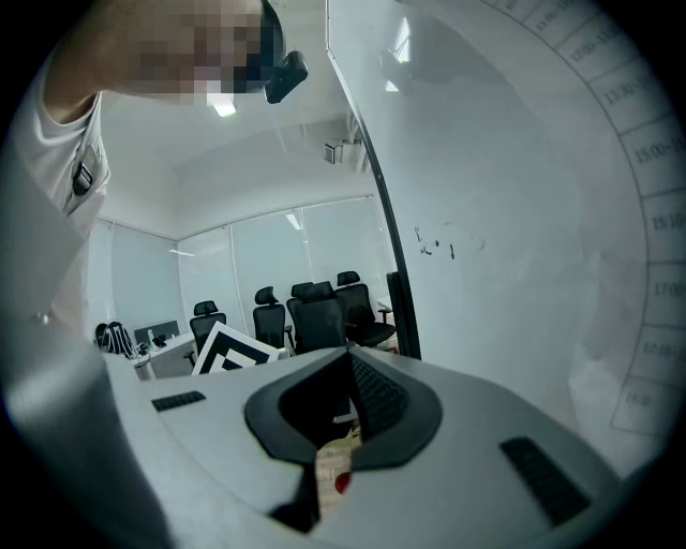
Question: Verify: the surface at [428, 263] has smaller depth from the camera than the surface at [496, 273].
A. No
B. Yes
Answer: A. No

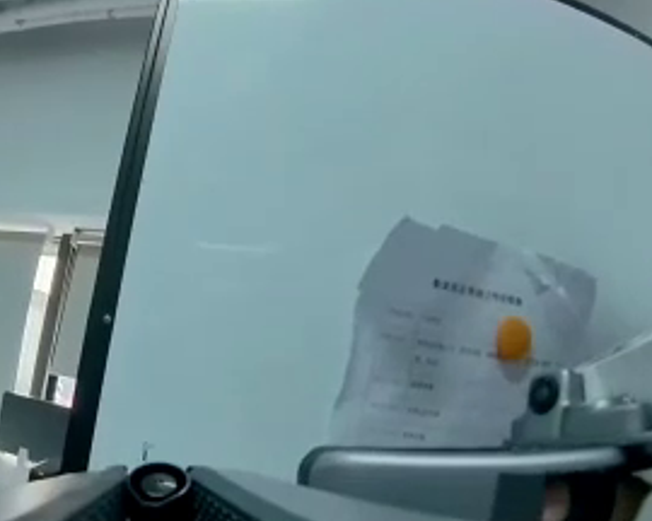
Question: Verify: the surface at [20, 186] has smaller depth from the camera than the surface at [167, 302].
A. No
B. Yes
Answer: A. No

